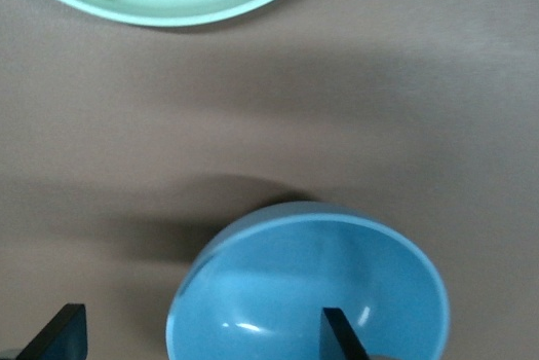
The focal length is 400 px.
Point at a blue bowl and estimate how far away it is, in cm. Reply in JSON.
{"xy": [242, 323], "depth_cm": 24.3}
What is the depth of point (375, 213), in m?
0.231
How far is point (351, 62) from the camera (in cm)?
20.1
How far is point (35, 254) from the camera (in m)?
0.234
